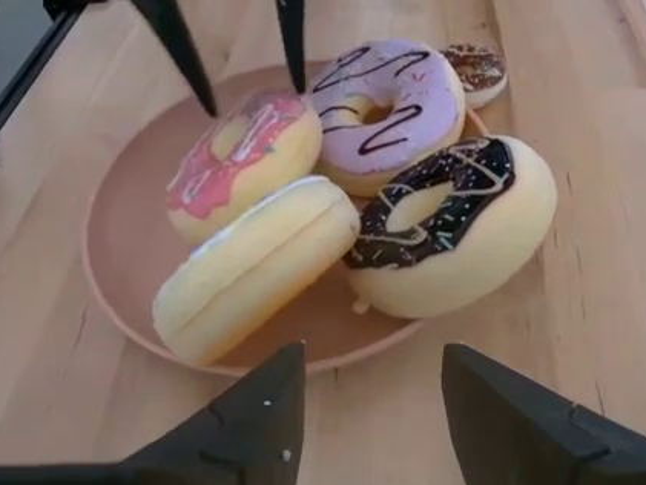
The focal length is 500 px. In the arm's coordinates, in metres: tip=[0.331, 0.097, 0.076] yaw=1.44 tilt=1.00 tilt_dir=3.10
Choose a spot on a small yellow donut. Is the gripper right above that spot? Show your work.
Small yellow donut: at (257, 263)
Spot straight below the gripper: (398, 477)
Gap right in the picture ≈ -0.034 m
Gap up in the picture ≈ 0.039 m
Picture right, in the arm's axes = (cos(yaw), sin(yaw)) = (cos(1.44), sin(1.44)) = (0.130, 0.991)
Picture up, in the arm's axes = (-sin(yaw), cos(yaw)) = (-0.991, 0.130)
Move = gap right × picture right + gap up × picture up = -0.034 × (0.130, 0.991) + 0.039 × (-0.991, 0.130) = (-0.043, -0.029) m
New position = tip + move = (0.331, 0.097) + (-0.043, -0.029) = (0.288, 0.068) m
Distance to move = √((-0.043)² + (-0.029)²) = 0.052 m
Lined up (within 0.02 m)? 0.052 ≥ 0.02, so no
